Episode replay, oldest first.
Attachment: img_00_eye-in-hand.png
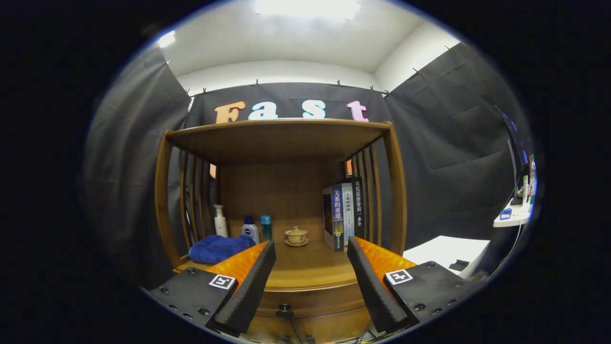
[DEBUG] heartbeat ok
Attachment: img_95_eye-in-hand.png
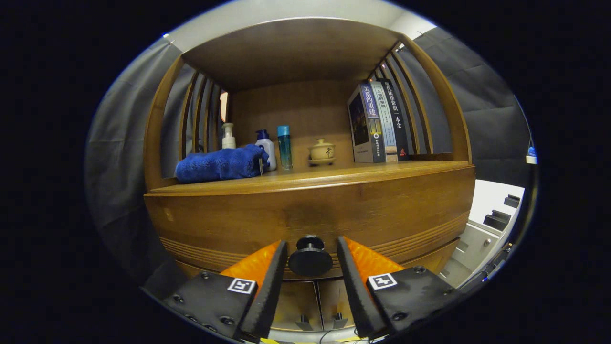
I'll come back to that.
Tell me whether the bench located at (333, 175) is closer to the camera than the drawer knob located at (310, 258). no
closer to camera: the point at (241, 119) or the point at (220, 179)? Of the two, the point at (241, 119) and the point at (220, 179), the one nearest the camera is the point at (220, 179).
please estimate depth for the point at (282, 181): Measured from the camera, the point at (282, 181) is 16.2 cm away.
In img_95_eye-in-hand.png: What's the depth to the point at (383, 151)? In camera coordinates, the point at (383, 151) has a depth of 34.7 cm.
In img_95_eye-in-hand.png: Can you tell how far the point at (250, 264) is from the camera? The point at (250, 264) appears at a camera distance of 9.7 cm.
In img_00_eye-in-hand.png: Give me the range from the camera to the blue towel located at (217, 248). Along the camera's viewing axis, the blue towel located at (217, 248) is 34.0 cm out.
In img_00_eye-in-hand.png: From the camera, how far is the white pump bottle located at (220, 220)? The depth of the white pump bottle located at (220, 220) is 49.4 cm.
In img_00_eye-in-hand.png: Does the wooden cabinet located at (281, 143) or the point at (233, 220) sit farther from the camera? Checking the wooden cabinet located at (281, 143) against the point at (233, 220), the farther from the camera turns out to be the point at (233, 220).
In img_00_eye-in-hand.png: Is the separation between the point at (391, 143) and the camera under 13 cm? no
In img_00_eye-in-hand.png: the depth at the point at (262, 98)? The depth at the point at (262, 98) is 115.2 cm.
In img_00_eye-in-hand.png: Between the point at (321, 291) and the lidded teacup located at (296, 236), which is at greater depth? Checking the point at (321, 291) against the lidded teacup located at (296, 236), the farther from the camera turns out to be the lidded teacup located at (296, 236).
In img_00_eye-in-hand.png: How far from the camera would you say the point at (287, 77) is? The distance from the camera to the point at (287, 77) is 136.8 cm.
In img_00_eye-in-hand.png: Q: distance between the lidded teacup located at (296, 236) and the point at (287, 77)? The direct distance between the lidded teacup located at (296, 236) and the point at (287, 77) works out to 174.6 cm.
